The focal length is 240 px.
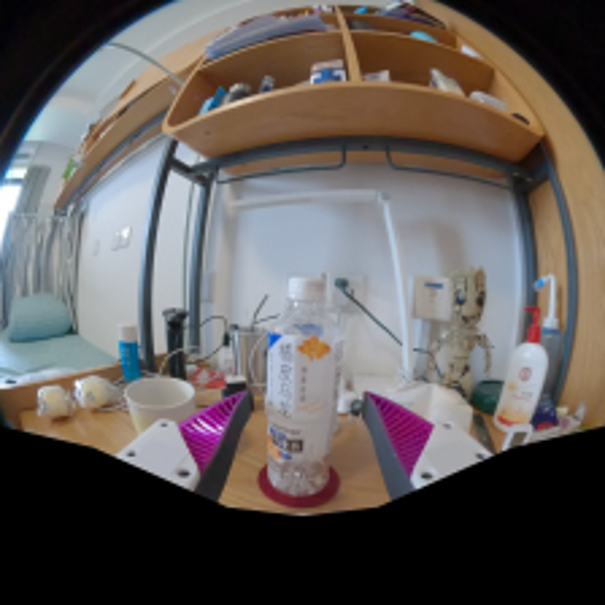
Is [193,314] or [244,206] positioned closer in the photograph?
[244,206]

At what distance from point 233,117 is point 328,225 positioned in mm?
311

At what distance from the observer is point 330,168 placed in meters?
0.395

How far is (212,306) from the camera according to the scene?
594 mm

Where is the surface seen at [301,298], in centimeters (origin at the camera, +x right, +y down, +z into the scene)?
(-0.2, -0.2, 16.5)

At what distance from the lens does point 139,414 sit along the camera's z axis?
0.172 metres

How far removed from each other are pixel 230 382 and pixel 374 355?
30.3 cm

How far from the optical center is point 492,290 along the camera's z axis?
40.3cm

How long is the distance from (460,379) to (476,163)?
41.6 centimetres

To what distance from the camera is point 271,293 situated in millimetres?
547

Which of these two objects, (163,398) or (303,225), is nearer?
(163,398)

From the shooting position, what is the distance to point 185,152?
0.631 meters

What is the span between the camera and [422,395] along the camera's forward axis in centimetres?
27.1

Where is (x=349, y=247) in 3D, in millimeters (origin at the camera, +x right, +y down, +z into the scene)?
(99, -117, 495)

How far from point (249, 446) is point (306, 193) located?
427mm

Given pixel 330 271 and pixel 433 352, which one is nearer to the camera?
pixel 433 352

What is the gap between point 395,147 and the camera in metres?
0.346

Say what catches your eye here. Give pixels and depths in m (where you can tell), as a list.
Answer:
- wooden desk [244,484]: 0.181 m
- blue bottle [128,352]: 0.324 m
- white cup [158,401]: 0.243 m
- wooden shelf [325,114]: 0.305 m
- red cap [533,325]
- round red coaster [301,498]: 0.167 m
